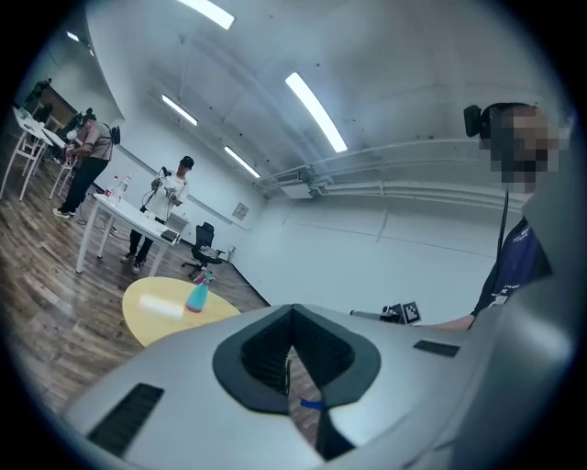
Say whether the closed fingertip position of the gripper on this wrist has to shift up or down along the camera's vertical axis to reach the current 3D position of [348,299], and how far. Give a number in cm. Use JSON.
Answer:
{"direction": "down", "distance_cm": 115.7}

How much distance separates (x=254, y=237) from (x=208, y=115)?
4.431 m

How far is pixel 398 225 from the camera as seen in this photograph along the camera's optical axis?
230.2 cm

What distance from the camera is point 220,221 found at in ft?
16.875

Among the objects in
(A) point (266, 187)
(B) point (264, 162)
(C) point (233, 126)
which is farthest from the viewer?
(A) point (266, 187)

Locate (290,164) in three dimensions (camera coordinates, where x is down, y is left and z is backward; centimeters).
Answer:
(-213.7, 18.7, -409.7)

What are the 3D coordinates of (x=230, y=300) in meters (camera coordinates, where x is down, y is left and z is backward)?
(1.395, 1.338, -2.503)

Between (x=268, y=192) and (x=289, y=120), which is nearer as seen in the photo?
(x=289, y=120)

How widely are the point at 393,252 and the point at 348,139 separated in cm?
256.0

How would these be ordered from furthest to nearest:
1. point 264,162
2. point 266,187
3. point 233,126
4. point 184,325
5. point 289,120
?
point 266,187 → point 264,162 → point 233,126 → point 289,120 → point 184,325

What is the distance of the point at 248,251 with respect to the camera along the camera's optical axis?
5.113m

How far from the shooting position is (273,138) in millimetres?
3336

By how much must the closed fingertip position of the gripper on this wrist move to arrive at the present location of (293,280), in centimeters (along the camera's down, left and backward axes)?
(109.3, 6.2, -308.0)

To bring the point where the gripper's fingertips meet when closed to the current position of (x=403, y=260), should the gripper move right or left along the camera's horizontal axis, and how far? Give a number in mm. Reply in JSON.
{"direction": "right", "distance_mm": 1817}

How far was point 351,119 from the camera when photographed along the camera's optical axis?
2210 millimetres

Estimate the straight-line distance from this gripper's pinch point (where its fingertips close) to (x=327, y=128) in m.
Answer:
2.340

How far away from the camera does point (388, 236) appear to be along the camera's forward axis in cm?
234.4

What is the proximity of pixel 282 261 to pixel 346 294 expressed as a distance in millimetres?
1963

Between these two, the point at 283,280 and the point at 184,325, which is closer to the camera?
the point at 184,325

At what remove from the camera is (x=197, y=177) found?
4.257 meters

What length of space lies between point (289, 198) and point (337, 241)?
2.850m

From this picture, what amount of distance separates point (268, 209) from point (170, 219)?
3.766 metres

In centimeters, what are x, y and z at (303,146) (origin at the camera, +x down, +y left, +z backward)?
(-216.7, -17.3, -314.8)

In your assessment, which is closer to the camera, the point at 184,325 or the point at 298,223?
the point at 184,325

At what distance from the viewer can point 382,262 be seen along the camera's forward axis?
2.205 meters

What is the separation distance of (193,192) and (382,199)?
232.54 inches

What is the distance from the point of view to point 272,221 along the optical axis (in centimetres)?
504.3
